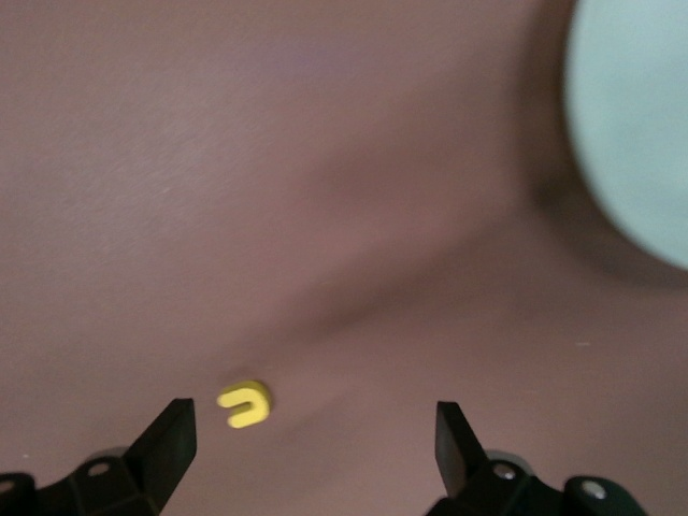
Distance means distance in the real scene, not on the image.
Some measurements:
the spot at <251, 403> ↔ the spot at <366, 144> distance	0.154 metres
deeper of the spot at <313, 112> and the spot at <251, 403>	The spot at <251, 403>
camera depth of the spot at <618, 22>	0.183 metres
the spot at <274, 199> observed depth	0.207 metres
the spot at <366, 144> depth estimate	0.201 metres
